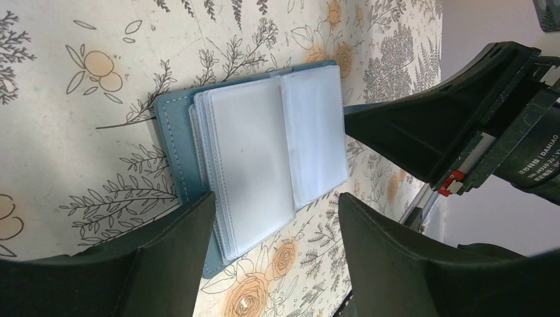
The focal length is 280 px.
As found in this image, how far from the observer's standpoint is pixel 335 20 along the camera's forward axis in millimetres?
229

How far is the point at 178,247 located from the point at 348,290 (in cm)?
26.5

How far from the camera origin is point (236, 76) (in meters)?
0.162

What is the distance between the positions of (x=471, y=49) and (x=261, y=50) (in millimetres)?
471

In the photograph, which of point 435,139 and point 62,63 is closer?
point 62,63

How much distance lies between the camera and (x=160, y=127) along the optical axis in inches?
5.11

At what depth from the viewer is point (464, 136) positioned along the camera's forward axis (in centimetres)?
18.4

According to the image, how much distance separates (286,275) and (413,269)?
6.63 inches

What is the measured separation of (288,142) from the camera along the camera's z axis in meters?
0.190

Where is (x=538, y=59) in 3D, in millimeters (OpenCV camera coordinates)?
(152, -60, 166)

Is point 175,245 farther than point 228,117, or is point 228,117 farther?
point 228,117

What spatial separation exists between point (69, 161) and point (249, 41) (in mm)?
111

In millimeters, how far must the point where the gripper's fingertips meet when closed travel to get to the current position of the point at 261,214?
31

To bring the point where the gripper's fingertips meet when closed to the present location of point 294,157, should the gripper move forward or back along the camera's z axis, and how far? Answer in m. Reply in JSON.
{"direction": "forward", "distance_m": 0.047}

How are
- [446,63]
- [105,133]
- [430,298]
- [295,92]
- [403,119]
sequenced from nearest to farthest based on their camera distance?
[430,298] → [105,133] → [295,92] → [403,119] → [446,63]

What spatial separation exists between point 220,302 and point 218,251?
1.50 inches

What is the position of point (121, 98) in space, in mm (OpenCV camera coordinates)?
(-67, -26, 118)

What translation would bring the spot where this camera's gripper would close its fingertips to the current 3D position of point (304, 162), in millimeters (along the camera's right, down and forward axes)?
(18, -18, 55)

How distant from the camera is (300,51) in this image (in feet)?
0.660

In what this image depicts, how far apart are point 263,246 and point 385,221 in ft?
0.376

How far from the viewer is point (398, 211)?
407 mm

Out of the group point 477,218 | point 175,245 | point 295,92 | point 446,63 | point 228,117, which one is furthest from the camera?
point 477,218

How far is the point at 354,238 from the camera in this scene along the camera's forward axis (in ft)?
0.386

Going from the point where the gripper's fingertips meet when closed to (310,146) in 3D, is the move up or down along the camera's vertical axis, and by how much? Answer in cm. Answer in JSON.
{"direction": "up", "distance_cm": 3.0}

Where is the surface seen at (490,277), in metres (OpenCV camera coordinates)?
(0.034, 0.019, 0.045)

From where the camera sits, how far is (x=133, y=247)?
0.076 metres

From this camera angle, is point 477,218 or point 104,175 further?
point 477,218
